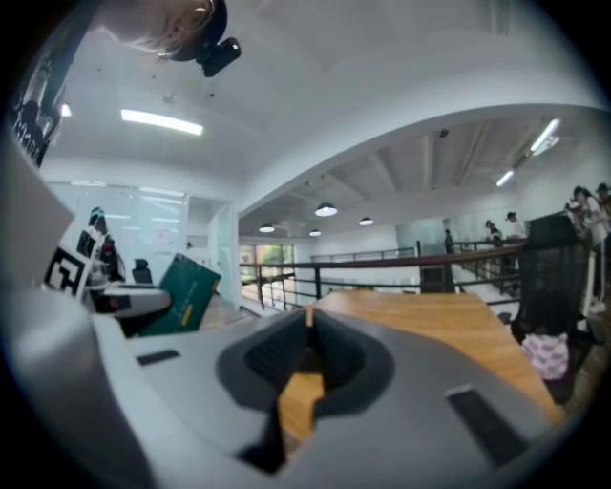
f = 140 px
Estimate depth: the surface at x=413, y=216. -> approx. 566.4 centimeters
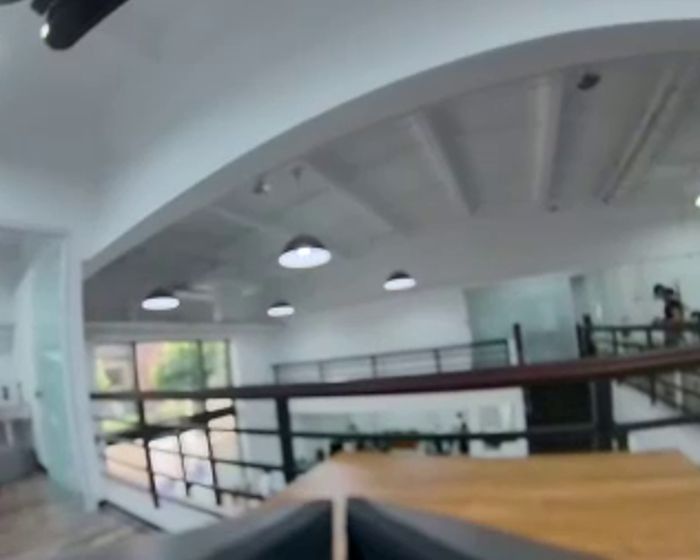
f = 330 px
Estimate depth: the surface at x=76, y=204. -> approx. 255.3 centimeters
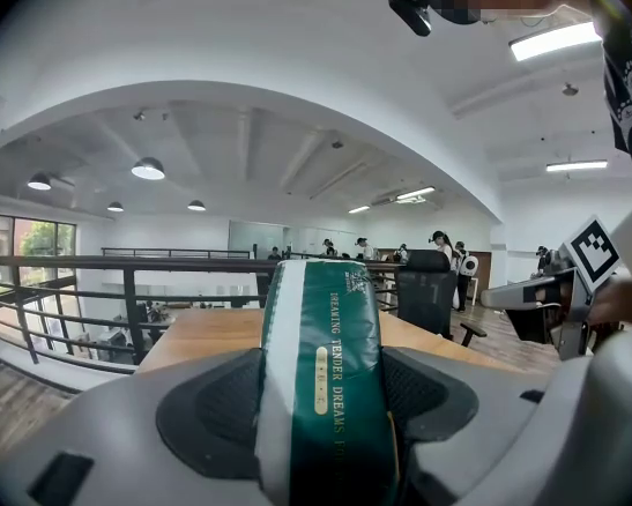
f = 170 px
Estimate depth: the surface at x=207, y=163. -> approx. 461.7 centimeters
